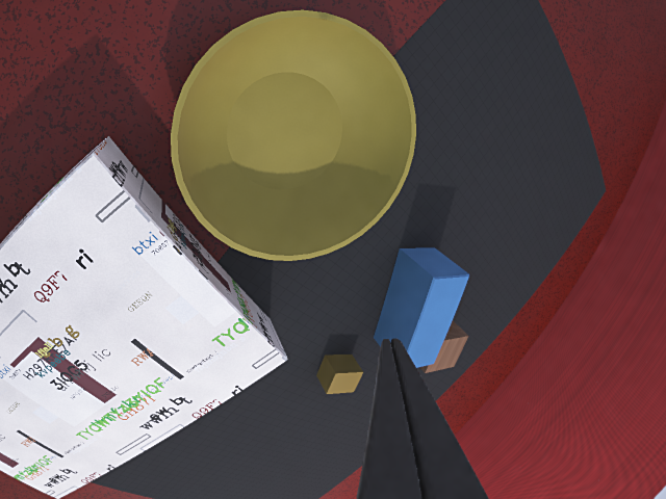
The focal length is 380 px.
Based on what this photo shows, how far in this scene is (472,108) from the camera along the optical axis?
0.790 feet

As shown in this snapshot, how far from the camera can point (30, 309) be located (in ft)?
0.45

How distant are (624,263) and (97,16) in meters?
0.78

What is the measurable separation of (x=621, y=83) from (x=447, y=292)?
329 mm

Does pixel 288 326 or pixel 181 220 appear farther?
pixel 288 326

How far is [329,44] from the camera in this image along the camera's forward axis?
0.17 metres

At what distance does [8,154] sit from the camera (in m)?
0.14

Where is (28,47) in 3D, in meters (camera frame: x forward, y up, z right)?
(0.121, 0.099, -0.144)

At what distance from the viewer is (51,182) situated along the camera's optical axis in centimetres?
15.6

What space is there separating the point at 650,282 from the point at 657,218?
4.70 inches

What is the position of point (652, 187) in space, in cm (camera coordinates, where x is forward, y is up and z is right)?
(53.6, 11.5, 61.3)

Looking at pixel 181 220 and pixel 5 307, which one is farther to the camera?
pixel 181 220

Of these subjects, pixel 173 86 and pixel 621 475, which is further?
pixel 621 475

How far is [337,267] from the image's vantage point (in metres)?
0.25

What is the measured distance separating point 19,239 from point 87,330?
57 millimetres

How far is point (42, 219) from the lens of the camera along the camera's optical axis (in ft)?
0.41

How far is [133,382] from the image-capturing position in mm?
180
